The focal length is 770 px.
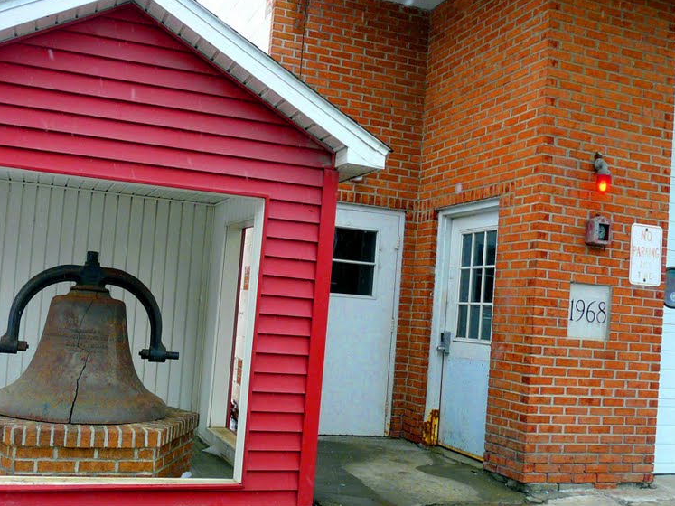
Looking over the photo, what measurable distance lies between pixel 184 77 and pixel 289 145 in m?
0.79

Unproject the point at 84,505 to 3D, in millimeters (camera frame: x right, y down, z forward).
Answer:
(-1512, 1509, 4538)

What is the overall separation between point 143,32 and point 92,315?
194 cm

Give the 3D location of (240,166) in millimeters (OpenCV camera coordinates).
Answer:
(-619, -552, 4934)

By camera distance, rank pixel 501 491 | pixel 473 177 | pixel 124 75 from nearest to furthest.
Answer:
pixel 124 75 → pixel 501 491 → pixel 473 177

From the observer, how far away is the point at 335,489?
596 centimetres

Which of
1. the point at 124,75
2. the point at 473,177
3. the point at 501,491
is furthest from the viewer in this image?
the point at 473,177

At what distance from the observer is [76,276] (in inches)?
209

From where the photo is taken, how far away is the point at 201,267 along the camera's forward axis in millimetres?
7165

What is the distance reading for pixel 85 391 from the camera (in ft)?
16.7

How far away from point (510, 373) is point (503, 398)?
23cm

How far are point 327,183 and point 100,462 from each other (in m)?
2.32

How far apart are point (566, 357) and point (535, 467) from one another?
0.92m

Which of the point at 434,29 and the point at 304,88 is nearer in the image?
the point at 304,88

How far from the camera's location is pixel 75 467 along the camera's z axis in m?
4.81

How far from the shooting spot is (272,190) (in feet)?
16.5

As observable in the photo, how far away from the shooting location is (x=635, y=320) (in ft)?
21.7

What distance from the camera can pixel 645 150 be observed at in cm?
675

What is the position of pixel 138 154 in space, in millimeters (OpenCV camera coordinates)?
(-1216, -599, 4695)

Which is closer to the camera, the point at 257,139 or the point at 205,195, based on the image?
the point at 257,139

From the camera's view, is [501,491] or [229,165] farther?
[501,491]

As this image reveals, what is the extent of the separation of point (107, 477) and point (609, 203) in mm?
4516

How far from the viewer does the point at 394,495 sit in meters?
5.93
